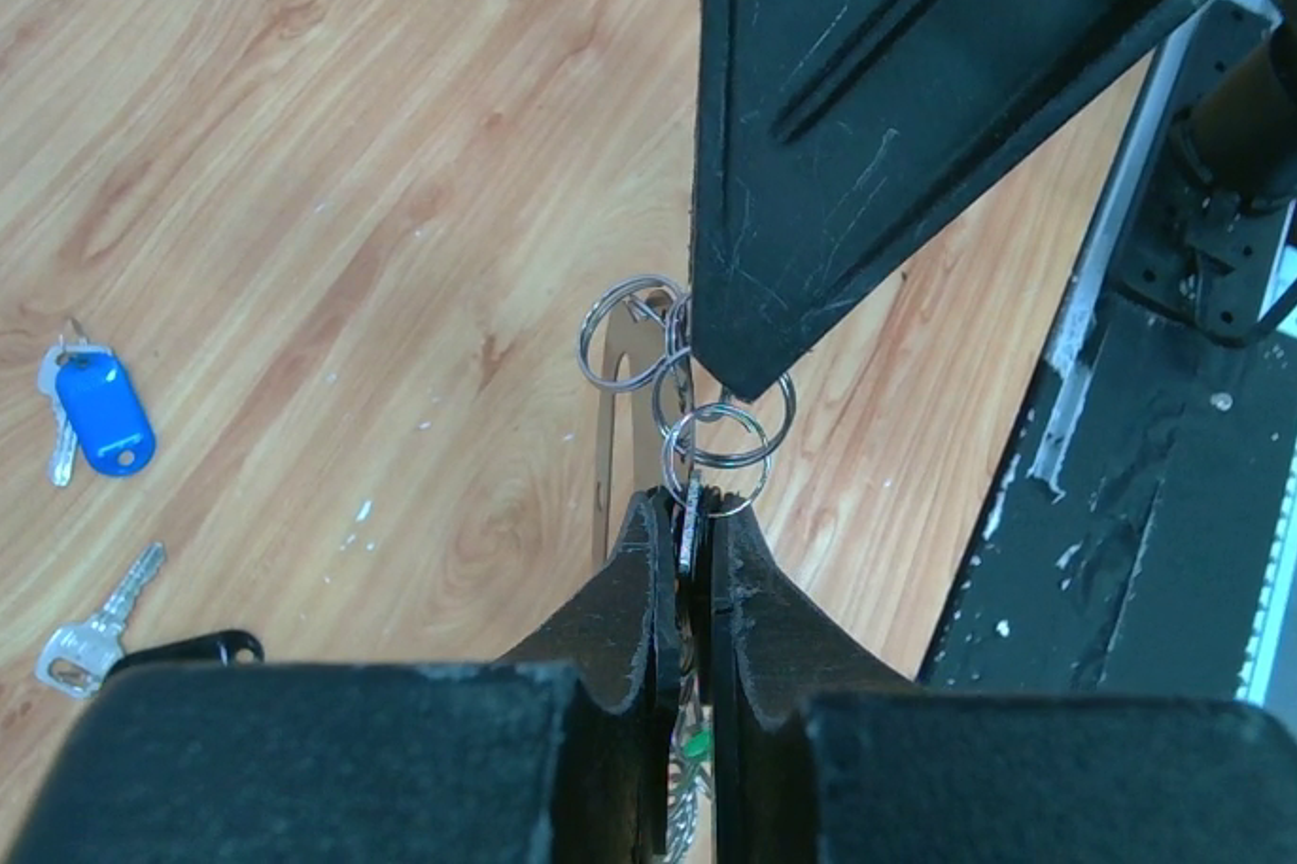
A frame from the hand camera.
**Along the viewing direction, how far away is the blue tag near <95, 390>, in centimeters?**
Looks like 29.1 cm.

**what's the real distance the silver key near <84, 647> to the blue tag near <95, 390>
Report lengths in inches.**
approx 3.5 in

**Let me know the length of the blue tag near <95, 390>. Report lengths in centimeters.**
Maybe 4.9 cm.

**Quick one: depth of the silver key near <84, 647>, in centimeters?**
Roughly 27.0 cm from the viewpoint.

